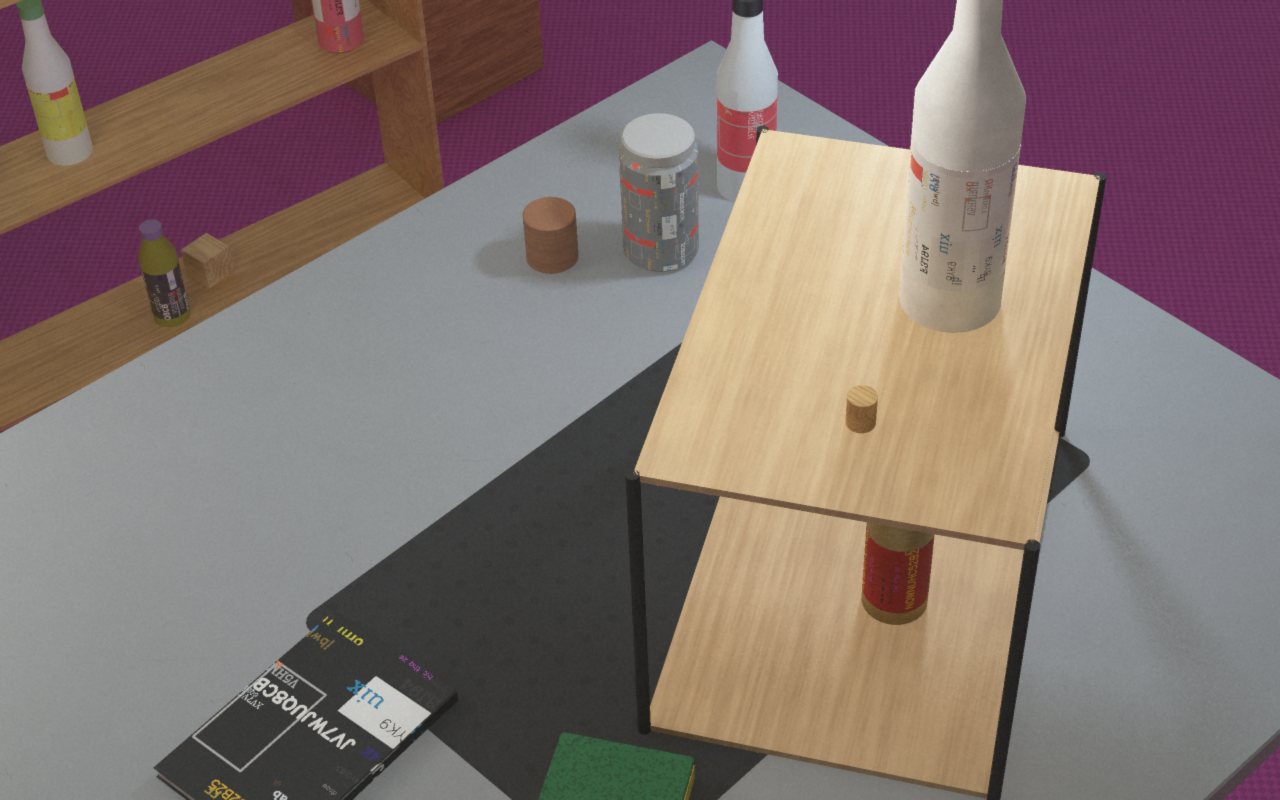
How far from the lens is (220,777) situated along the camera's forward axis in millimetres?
1605

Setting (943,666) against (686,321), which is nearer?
(943,666)

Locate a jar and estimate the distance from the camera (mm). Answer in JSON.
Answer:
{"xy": [659, 192], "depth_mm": 1962}

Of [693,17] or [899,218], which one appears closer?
[899,218]

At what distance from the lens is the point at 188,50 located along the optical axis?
3966 mm

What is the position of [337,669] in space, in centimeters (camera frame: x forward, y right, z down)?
(167.7, -24.4, 21.8)

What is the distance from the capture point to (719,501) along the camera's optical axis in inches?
71.10

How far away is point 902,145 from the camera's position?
12.105ft

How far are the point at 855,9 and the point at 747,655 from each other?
2.53 metres

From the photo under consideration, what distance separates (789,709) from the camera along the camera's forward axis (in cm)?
164.3

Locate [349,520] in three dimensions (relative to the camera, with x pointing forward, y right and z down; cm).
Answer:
(181.2, -25.4, 10.5)

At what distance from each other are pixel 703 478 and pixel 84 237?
2.38 meters

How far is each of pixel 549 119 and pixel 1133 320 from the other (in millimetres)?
1964

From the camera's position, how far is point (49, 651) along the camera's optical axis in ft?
5.63

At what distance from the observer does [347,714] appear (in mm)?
1645

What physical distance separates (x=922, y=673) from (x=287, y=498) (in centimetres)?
57.9

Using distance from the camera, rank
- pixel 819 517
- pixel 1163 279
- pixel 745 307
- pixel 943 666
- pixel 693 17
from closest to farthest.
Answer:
pixel 745 307, pixel 943 666, pixel 819 517, pixel 1163 279, pixel 693 17

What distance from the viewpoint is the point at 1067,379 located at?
1808 mm
